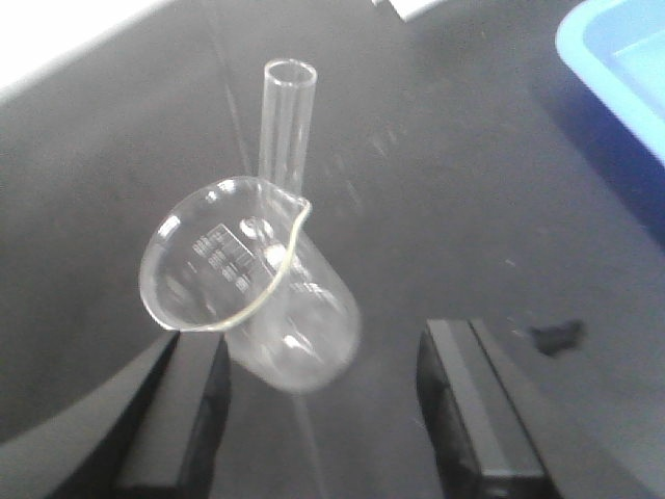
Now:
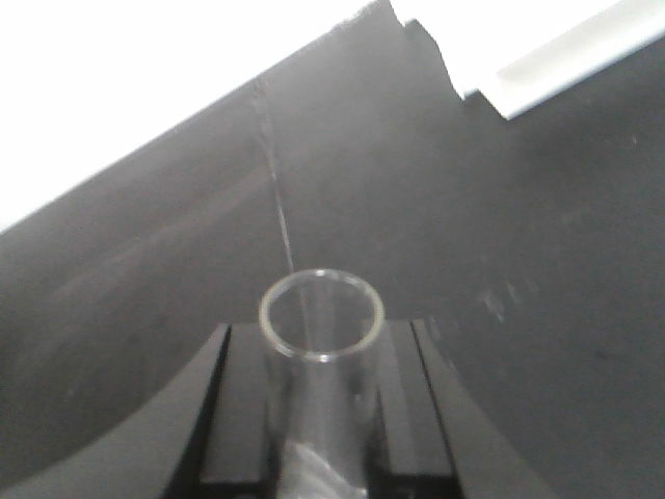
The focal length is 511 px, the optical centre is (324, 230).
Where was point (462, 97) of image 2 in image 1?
[374, 3]
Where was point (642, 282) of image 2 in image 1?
[469, 123]
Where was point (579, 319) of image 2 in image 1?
[429, 147]
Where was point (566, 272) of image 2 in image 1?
[426, 121]
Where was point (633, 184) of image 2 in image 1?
[476, 64]
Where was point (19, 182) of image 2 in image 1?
out of view
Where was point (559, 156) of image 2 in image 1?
[435, 46]
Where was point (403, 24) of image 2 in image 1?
out of view
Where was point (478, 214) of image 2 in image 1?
[376, 86]
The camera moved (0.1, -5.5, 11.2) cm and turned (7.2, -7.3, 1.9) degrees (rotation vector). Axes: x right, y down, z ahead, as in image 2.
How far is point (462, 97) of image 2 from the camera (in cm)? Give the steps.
Same point in image 1: (374, 3)
Lens distortion: small
Without the rotation = (374, 3) rotated by (-7.2, 7.3, -1.9) degrees = (431, 70)
Shift in x = 431 − 462 = -31 px
Pixels from centre = 431 − 324 = 107 px
Depth = (focal length × move right − pixels from centre × move ahead) ÷ shift = (511 × 0.1 − 107 × 11.2) ÷ (-31) = (51.1 − 1198.4) ÷ (-31) = -1147.3 ÷ (-31) = 37.0 cm
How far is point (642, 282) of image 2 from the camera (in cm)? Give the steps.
Same point in image 1: (469, 123)
Lens distortion: small
Without the rotation = (469, 123) rotated by (-7.2, 7.3, -1.9) degrees = (536, 179)
Shift in x = 536 − 642 = -106 px
Pixels from centre = 536 − 324 = 212 px
Depth = (focal length × move right − pixels from centre × move ahead) ÷ shift = (511 × 0.1 − 212 × 11.2) ÷ (-106) = (51.1 − 2374.4) ÷ (-106) = -2323.3 ÷ (-106) = 21.9 cm
